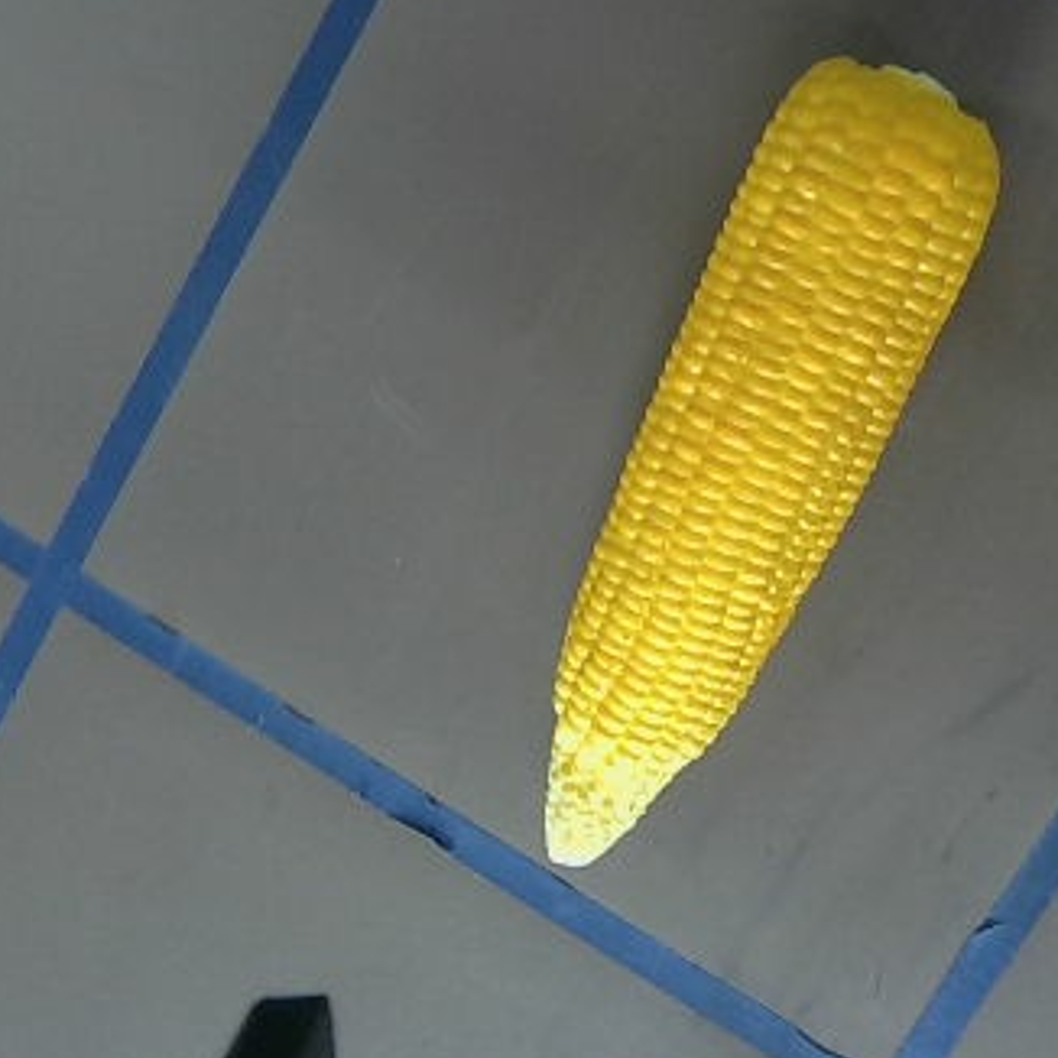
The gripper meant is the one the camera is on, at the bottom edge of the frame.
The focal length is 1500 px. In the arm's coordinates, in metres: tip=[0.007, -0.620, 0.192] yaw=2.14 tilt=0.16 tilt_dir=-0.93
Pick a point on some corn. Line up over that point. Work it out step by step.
Corn: at (767, 446)
Spot straight below the gripper: (853, 638)
Offset right in the image ~ -0.015 m
Offset up in the image ~ 0.049 m
Image right, in the arm's axes = (cos(yaw), sin(yaw)) = (cos(2.14), sin(2.14)) = (-0.539, 0.842)
Image up, in the arm's axes = (-sin(yaw), cos(yaw)) = (-0.842, -0.539)
Move = offset right * image right + offset up * image up = -0.015 * (-0.539, 0.842) + 0.049 * (-0.842, -0.539) = (-0.033, -0.039) m
New position = tip + move = (0.007, -0.620) + (-0.033, -0.039) = (-0.026, -0.659) m
Distance to move = sqrt((-0.033)**2 + (-0.039)**2) = 0.051 m
Already lined up (within 0.02 m)? 0.051 >= 0.02, so no
